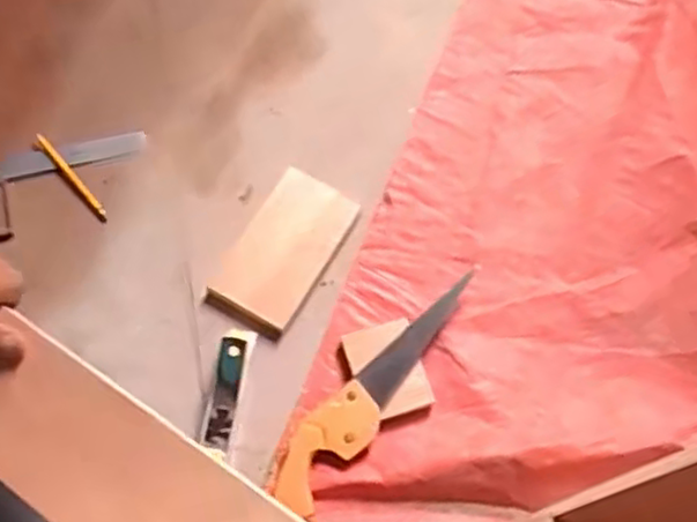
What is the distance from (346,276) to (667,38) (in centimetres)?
54.1

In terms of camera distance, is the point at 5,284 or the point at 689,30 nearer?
the point at 5,284

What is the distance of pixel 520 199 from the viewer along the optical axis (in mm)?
1001

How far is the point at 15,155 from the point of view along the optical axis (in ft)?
3.112

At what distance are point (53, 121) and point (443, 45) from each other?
52.3cm

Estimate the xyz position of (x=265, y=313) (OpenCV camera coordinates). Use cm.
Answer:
(-9.4, 6.0, 89.6)

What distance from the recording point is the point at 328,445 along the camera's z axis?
840mm

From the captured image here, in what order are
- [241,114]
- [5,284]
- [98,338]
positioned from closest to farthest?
[5,284]
[98,338]
[241,114]

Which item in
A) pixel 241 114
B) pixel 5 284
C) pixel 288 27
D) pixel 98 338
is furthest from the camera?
pixel 288 27

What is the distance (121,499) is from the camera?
0.566m

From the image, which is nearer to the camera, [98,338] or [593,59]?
[98,338]

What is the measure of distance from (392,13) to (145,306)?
53.7 cm

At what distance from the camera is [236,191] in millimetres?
962

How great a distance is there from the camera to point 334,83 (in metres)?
1.024

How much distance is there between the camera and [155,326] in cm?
88.3

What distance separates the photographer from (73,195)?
3.054ft

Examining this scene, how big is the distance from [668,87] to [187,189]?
0.630 metres

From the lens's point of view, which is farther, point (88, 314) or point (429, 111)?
point (429, 111)

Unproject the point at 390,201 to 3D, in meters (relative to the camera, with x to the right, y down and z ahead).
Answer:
(0.050, -0.073, 0.982)

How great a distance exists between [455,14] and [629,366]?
0.527 meters

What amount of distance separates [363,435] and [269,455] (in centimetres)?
10.1

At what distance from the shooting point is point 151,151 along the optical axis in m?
0.970

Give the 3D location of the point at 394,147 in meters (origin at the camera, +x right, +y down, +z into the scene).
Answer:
(0.057, -0.143, 1.007)
